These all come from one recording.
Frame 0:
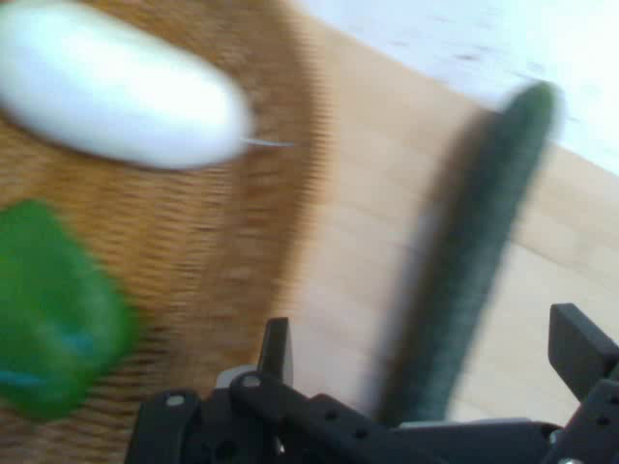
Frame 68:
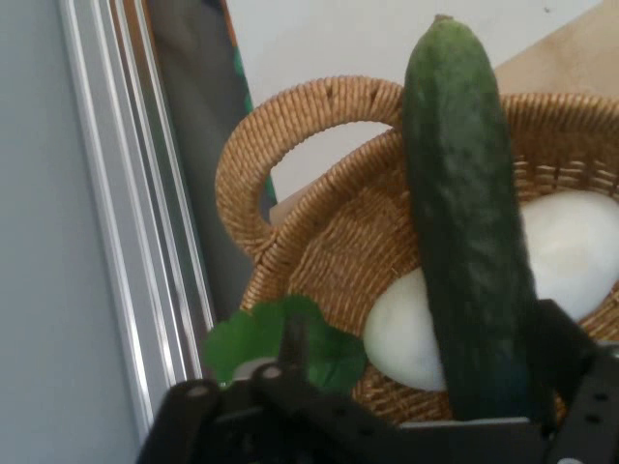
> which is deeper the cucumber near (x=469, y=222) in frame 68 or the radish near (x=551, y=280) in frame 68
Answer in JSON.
{"value": "radish"}
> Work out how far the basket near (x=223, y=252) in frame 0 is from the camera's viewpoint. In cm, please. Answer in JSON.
{"value_cm": 27.8}
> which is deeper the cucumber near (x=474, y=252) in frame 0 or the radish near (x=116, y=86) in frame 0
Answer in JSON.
{"value": "cucumber"}
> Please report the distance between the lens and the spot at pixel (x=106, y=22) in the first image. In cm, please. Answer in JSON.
{"value_cm": 25.6}
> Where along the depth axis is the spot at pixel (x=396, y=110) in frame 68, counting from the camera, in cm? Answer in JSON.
{"value_cm": 21.6}
